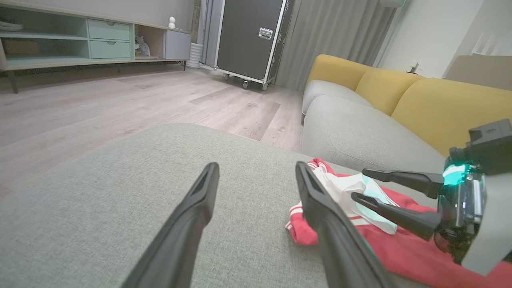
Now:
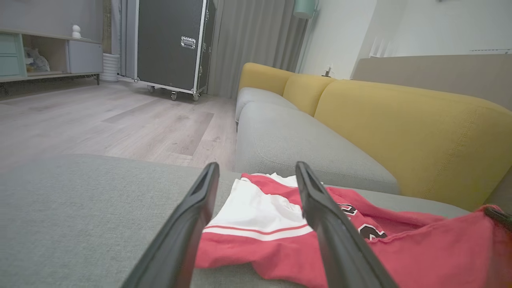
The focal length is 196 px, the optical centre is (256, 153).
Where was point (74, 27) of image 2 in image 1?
[171, 18]
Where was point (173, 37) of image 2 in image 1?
[252, 28]
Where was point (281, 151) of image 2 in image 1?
[356, 145]
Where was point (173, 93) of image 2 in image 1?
[245, 82]
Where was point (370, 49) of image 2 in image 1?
[473, 45]
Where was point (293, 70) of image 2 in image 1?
[371, 64]
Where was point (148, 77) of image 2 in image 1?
[225, 65]
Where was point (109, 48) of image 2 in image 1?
[195, 38]
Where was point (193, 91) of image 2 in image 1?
[264, 81]
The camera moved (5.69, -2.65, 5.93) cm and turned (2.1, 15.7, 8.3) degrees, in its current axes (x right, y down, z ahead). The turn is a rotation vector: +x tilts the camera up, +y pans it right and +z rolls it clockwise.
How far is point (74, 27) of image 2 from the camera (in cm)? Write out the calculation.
Match in image 1: (171, 18)
Lens distortion: too large to triangulate
Depth by eye ≈ 197.2 cm
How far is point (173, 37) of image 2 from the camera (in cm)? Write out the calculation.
Match in image 1: (252, 28)
Lens distortion: small
Without the rotation = (252, 28) rotated by (-2.1, -15.7, -8.3) degrees = (179, 37)
Parallax in x = 179 − 173 = 6 px, too small to triangulate
Depth by eye ≈ 213.2 cm
